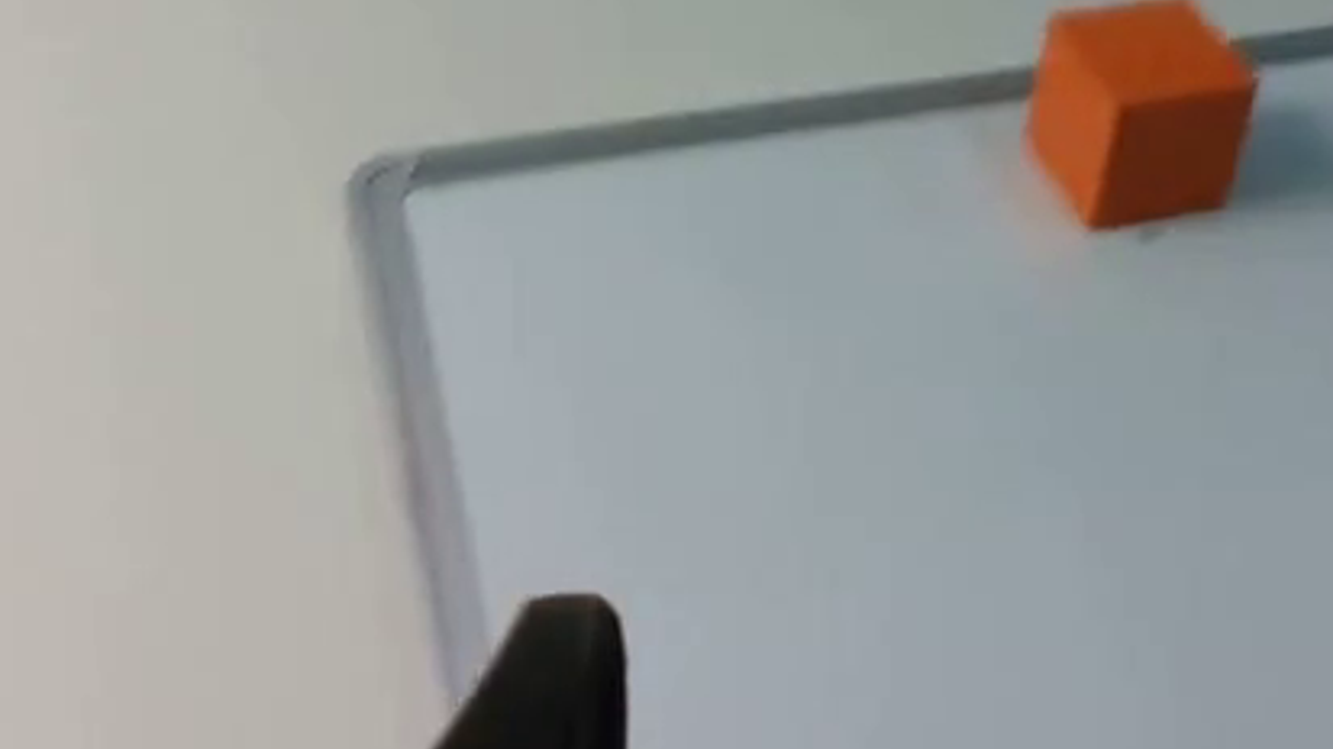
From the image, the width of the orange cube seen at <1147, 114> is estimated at 7 centimeters.
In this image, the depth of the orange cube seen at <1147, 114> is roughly 60 centimeters.
